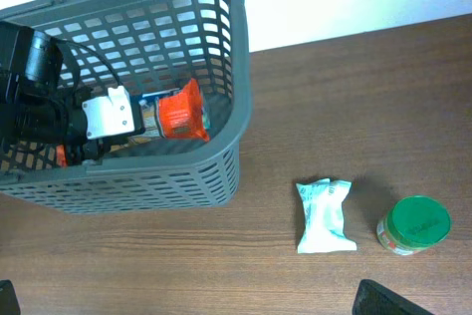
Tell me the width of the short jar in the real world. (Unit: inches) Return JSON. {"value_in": 3.7}
